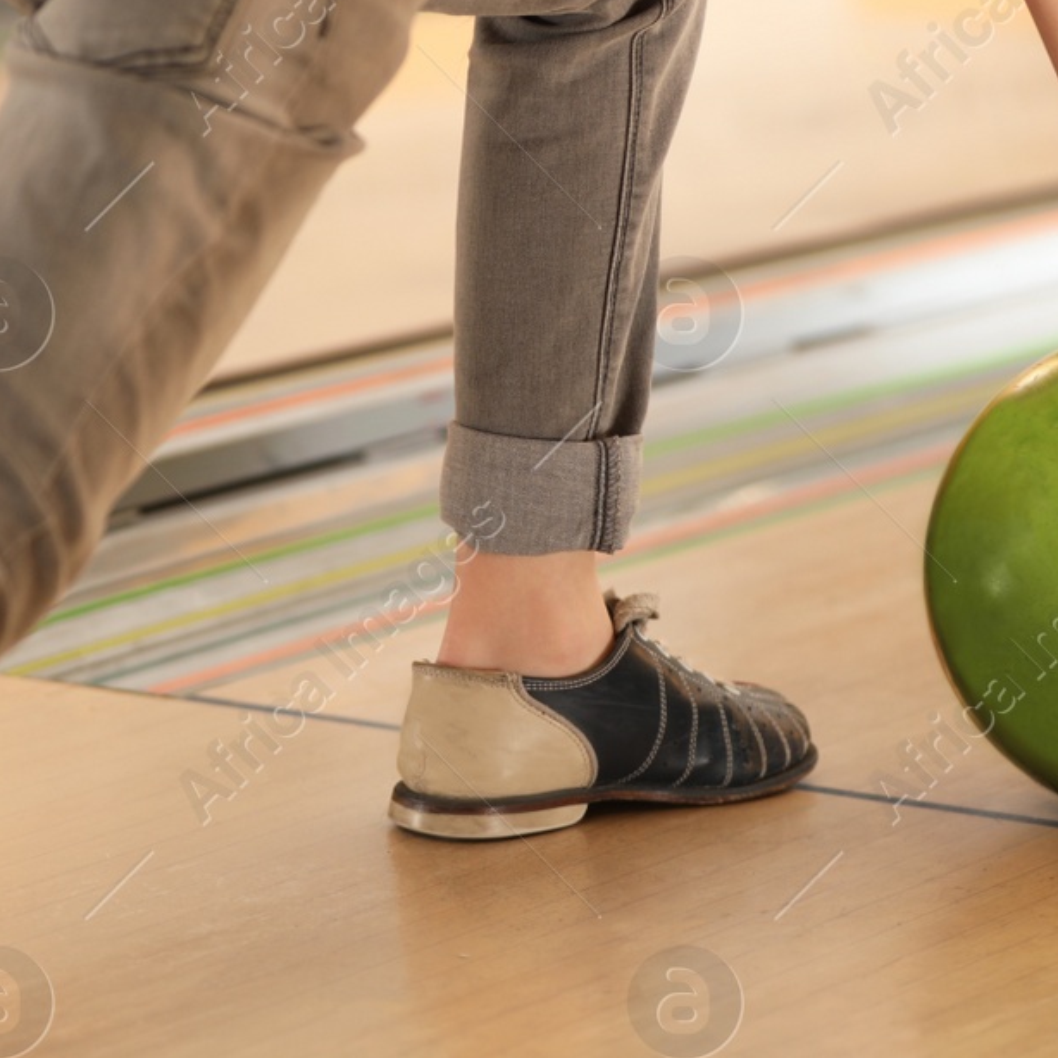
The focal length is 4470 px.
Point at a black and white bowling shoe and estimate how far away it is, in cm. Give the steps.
Position in the image: (588, 738)
Opposite edges: (400, 755), (809, 722)
Size in the image = √((809 − 400)² + (755 − 722)²) = 410 px
Real size ≈ 20.0 cm
Depth = focal length × real size / size in the image = 4470 × 20.0 / 410 = 218.0 cm
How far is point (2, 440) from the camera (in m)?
1.694
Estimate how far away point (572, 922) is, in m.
2.060
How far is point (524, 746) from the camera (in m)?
2.166
